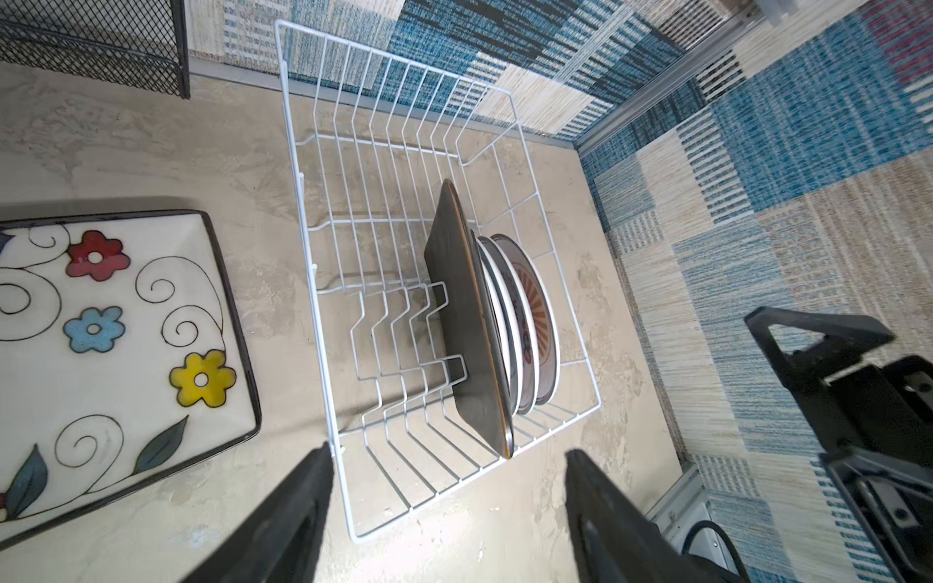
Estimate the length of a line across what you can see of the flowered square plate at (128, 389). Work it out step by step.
Physical size ≈ 21.5 cm
Edge pixels: (116, 214), (130, 491)
Size in pixels = sqrt((130 - 116)^2 + (491 - 214)^2) = 277 px
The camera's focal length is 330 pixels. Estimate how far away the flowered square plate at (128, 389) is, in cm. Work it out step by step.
Depth = focal length * physical size / size in pixels = 330 * 21.5 / 277 = 25.6 cm
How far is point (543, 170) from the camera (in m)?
0.70
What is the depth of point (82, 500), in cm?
23.5
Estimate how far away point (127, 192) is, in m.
0.32
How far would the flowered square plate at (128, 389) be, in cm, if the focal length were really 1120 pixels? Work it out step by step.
Depth = focal length * physical size / size in pixels = 1120 * 21.5 / 277 = 86.9 cm
